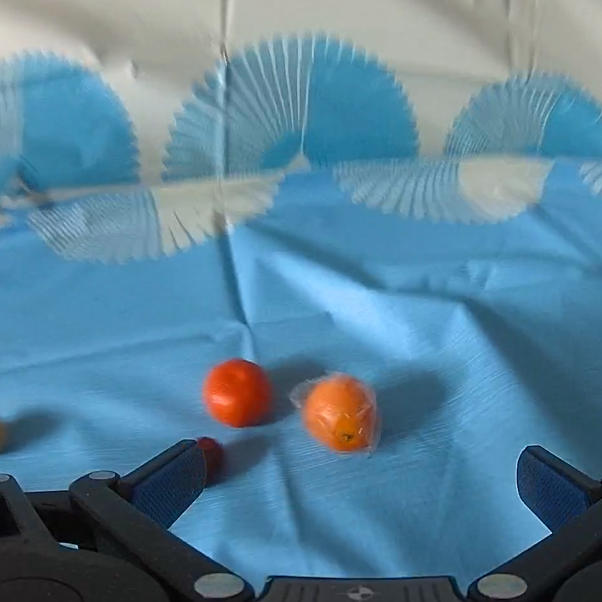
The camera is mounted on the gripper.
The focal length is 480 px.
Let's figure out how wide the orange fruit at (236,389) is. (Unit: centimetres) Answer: The orange fruit at (236,389): about 3.6 cm.
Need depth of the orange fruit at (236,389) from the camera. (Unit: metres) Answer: Depth: 0.239 m.
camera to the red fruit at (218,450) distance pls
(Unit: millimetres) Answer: It's roughly 229 mm from the lens.
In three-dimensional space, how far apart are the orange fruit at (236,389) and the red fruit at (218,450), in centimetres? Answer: About 3.2 cm, straight-line.
